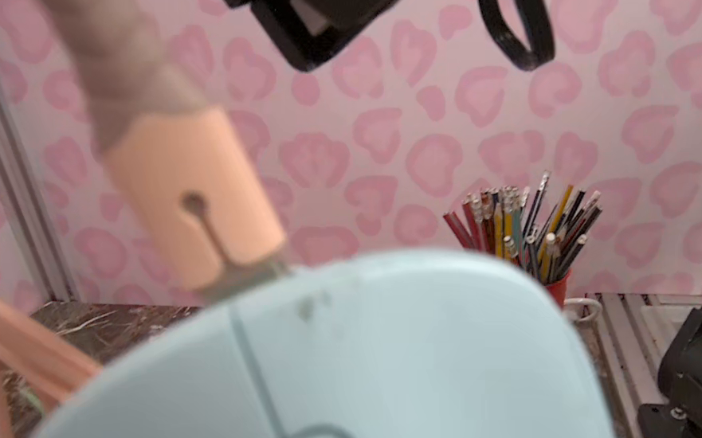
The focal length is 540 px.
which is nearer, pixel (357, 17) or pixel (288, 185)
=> pixel (357, 17)
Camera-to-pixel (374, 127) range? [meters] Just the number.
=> 0.670
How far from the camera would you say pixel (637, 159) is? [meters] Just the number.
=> 0.600
